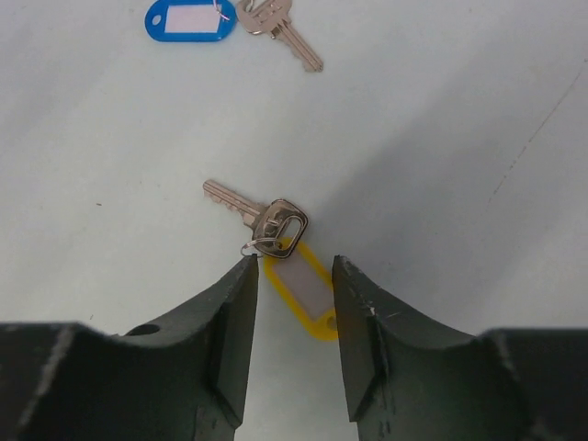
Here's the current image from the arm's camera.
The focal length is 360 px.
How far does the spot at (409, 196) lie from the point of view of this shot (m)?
Along the camera's viewing axis, the spot at (409, 196) is 0.151 m out.

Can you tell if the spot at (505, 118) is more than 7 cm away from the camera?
Yes

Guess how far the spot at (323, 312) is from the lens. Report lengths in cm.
From the lens, the spot at (323, 312) is about 15.2 cm away.

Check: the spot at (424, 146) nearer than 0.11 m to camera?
No

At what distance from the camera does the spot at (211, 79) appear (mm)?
The spot at (211, 79) is at a depth of 173 mm.

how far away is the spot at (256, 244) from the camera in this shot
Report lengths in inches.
In camera coordinates, the spot at (256, 244) has a depth of 6.1 in.

